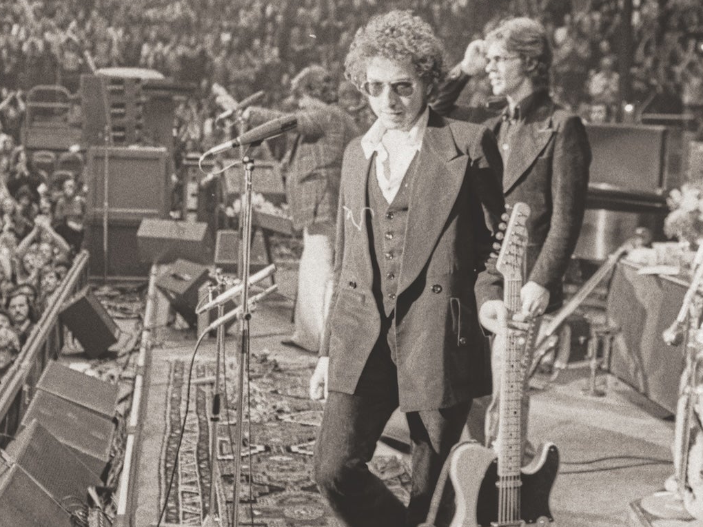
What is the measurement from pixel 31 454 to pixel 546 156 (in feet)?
7.08

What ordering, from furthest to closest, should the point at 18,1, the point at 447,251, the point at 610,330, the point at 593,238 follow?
the point at 18,1 → the point at 593,238 → the point at 610,330 → the point at 447,251

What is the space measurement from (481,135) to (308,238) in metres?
2.87

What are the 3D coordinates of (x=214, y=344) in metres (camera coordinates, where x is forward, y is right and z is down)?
(7.28, -0.87, 0.51)

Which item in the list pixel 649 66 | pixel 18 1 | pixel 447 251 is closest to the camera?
pixel 447 251

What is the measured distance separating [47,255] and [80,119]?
14.2 feet

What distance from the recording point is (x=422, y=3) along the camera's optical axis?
52.6ft

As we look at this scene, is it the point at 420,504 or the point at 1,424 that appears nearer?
the point at 420,504

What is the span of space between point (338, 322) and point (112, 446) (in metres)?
2.91

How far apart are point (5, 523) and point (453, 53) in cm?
1338

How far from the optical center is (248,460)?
457cm

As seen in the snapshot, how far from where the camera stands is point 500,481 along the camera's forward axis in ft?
8.27

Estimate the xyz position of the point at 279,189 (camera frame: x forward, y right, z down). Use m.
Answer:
(9.57, -0.60, -0.62)

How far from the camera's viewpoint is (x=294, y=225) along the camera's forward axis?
5424 millimetres

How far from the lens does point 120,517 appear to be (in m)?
3.56

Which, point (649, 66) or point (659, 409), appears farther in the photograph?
point (649, 66)

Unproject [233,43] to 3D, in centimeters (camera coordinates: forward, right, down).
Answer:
(1581, -163, -304)

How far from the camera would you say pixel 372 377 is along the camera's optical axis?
2.58 meters

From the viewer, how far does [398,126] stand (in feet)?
8.60

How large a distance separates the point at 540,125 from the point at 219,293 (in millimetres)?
1097

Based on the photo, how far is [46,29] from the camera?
50.0ft

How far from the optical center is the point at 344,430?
2.58m

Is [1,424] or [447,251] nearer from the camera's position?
[447,251]
